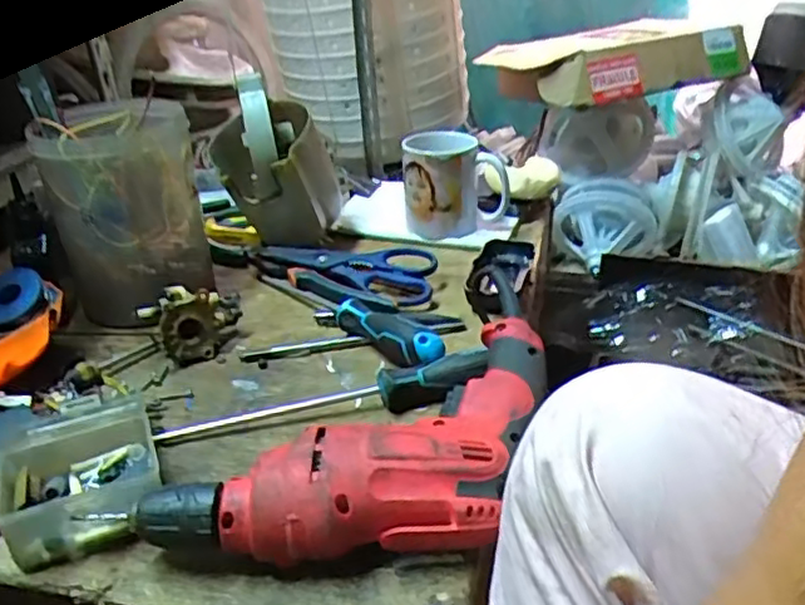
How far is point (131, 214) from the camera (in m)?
0.598
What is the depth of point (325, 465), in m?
0.441
